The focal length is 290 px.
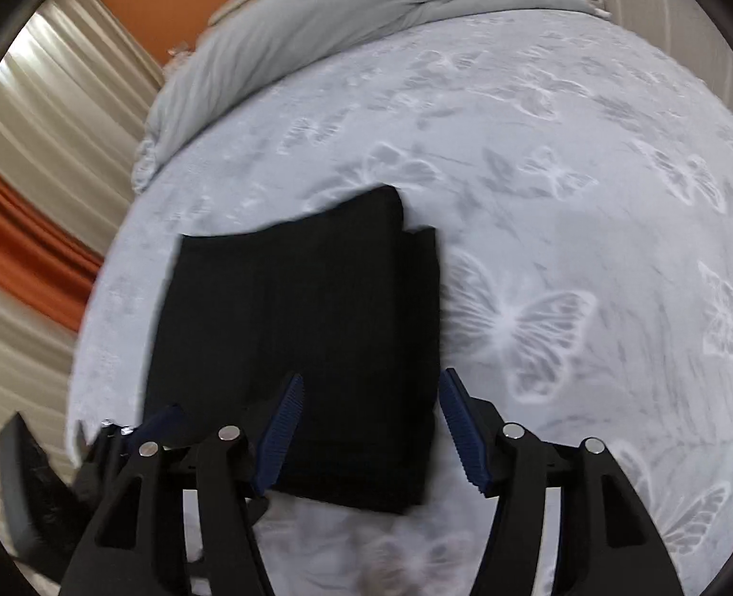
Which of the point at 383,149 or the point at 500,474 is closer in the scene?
the point at 500,474

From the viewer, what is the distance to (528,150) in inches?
8.62

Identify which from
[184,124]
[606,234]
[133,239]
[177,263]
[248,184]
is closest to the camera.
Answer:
[606,234]

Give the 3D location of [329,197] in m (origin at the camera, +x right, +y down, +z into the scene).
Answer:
(-0.039, -0.103, 0.289)

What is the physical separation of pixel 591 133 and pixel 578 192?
10.0cm

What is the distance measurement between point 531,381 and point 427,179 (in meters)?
0.19

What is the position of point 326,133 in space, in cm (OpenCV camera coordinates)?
(-5.6, -22.9, 36.2)

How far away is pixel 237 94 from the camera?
67.0 centimetres

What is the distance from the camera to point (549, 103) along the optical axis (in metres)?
0.24

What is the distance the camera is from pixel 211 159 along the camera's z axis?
540mm

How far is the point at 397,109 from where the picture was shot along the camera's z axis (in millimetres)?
326

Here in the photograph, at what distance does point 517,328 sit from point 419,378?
2.73 inches

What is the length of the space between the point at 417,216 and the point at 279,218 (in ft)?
0.52

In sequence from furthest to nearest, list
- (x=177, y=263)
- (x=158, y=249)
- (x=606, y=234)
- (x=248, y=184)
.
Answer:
(x=158, y=249) → (x=248, y=184) → (x=177, y=263) → (x=606, y=234)

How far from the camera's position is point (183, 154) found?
71.9cm

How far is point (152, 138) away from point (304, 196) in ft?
3.07

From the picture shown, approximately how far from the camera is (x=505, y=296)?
17.7 centimetres

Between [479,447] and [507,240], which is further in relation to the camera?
[507,240]

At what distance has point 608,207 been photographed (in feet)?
0.54

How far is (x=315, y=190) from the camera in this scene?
30.5 cm

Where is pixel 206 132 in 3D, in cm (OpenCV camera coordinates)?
(-50.6, -52.0, 71.8)

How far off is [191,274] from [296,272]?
17.4cm

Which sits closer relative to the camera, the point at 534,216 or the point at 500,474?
the point at 500,474
